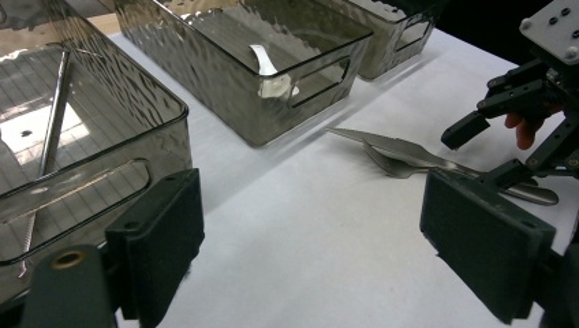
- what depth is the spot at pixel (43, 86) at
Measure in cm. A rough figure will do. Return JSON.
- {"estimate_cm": 28}
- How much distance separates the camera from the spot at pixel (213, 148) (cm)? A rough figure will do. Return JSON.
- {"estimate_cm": 27}
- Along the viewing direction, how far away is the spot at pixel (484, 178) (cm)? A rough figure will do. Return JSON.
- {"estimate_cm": 25}
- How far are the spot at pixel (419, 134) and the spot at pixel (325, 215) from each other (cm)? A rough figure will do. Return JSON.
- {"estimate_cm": 16}
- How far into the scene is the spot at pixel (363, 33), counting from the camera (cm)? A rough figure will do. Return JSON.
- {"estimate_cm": 30}
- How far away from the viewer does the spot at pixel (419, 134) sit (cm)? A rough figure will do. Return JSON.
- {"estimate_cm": 32}
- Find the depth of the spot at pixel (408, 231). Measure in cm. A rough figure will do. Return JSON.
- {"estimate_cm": 24}
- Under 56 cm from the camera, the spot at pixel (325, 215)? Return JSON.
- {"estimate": true}
